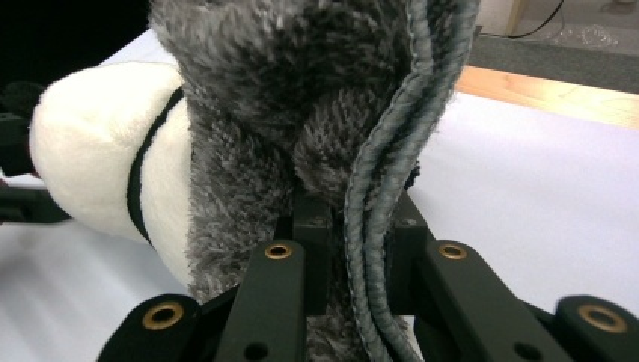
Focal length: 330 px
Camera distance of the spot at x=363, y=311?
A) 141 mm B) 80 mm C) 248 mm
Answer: B
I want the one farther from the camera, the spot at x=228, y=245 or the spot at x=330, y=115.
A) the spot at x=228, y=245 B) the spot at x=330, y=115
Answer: A
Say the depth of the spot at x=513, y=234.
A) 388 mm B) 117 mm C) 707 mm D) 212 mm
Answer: D
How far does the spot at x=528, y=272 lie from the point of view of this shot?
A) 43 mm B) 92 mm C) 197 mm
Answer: C
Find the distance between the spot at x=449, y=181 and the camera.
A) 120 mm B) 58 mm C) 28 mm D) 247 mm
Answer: D
